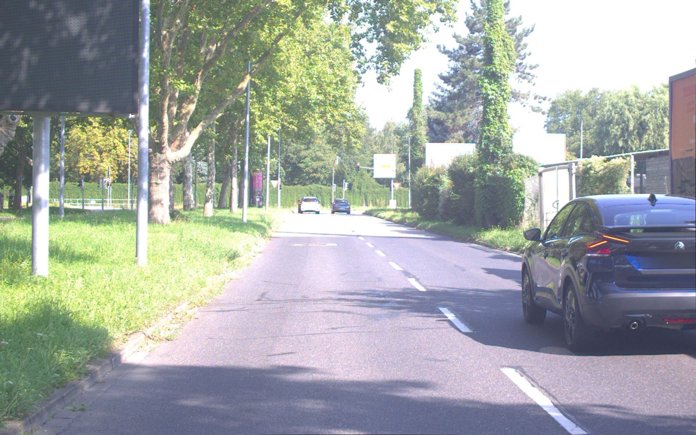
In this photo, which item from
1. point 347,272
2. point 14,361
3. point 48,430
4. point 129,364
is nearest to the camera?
point 48,430

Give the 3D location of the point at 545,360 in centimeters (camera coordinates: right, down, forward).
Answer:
(181, 132, 1126)

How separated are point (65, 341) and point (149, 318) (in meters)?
3.00

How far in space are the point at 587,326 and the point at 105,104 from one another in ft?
24.1

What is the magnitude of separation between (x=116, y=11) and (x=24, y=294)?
469cm

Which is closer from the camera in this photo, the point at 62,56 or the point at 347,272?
the point at 62,56

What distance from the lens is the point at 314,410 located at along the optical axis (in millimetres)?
8660

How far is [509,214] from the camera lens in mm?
43221

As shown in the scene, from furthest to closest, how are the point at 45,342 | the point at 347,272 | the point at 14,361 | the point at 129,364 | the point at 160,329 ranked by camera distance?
the point at 347,272, the point at 160,329, the point at 129,364, the point at 45,342, the point at 14,361

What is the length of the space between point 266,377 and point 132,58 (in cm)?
698

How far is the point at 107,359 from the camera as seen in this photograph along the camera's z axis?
34.6ft

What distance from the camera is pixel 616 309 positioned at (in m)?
11.0

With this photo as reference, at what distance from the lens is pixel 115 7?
16099 millimetres

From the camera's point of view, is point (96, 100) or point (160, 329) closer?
point (160, 329)

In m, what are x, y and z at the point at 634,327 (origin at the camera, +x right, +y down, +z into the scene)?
(2.53, 1.00, 10.89)

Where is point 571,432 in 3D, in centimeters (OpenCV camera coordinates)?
(141, 136, 776)

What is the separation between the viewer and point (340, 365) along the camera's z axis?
1093cm

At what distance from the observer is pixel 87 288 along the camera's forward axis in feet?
47.1

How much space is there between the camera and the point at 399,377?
33.6 ft

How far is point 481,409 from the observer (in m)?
8.63

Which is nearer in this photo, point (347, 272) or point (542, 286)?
point (542, 286)

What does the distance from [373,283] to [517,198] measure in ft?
70.4

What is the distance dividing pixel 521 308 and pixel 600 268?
539 cm
